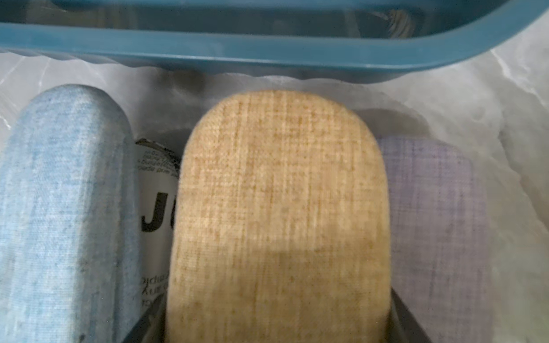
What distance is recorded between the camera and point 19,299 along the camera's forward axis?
0.089 meters

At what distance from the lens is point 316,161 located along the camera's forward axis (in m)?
0.080

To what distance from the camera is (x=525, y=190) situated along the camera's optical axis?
5.67 inches

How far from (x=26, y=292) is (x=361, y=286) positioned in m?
0.096

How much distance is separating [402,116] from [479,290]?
2.92 inches

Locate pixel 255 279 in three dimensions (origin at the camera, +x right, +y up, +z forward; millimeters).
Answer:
(-5, -24, 77)

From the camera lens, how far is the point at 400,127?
15.0 cm

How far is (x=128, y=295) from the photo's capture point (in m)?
0.102

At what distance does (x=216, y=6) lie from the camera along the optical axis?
0.157 metres

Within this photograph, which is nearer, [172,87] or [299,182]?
[299,182]

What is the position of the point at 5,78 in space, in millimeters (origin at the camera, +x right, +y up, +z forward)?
(-173, 56, 178)

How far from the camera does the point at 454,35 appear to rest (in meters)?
0.078

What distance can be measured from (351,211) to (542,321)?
126 mm

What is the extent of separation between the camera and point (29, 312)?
8.8 centimetres

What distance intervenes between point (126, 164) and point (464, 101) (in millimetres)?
153

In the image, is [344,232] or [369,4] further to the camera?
[369,4]

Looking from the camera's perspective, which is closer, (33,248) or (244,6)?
(33,248)

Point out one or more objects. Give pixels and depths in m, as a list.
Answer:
- printed case (156,210): 0.124 m
- lavender case (437,233): 0.115 m
- tan case (276,196): 0.079 m
- light blue case (51,242): 0.088 m
